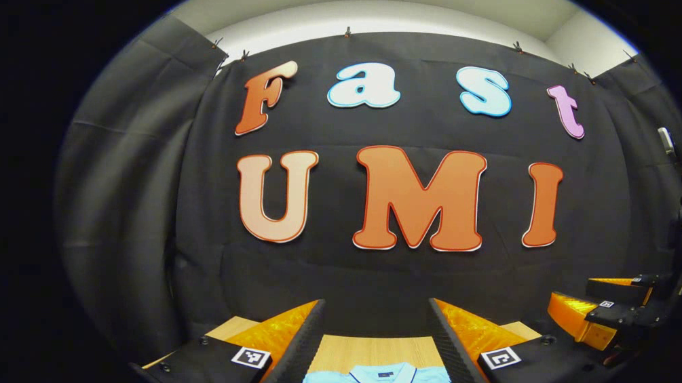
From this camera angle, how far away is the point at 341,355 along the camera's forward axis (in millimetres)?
488

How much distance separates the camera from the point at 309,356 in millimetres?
91

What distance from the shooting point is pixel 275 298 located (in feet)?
2.231

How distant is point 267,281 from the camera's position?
27.31 inches

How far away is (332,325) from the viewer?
0.626m

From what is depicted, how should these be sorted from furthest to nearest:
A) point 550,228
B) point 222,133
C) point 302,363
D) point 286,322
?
1. point 222,133
2. point 550,228
3. point 286,322
4. point 302,363

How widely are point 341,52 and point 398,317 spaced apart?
4.094 feet

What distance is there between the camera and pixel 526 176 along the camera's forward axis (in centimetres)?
54.0

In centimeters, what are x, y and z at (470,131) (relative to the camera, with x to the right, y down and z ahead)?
(42.9, -24.6, 61.9)

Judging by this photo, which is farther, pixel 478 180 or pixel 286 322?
pixel 478 180

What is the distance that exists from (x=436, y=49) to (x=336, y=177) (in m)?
0.791

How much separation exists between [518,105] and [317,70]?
0.863 meters

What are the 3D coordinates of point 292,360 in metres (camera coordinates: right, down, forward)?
(-0.027, 0.086, 0.069)

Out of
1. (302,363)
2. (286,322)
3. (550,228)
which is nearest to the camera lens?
(302,363)

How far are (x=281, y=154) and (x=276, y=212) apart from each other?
0.232 m

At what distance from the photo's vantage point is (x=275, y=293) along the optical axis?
26.87 inches

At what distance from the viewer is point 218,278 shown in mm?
738

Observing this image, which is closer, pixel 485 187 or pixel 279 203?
pixel 485 187

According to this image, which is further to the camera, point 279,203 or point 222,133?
point 222,133

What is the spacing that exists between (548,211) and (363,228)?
26.53 inches

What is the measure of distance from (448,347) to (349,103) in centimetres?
80.8

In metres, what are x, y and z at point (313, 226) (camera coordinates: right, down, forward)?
(-0.089, 0.126, 0.682)

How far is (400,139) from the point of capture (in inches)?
26.36
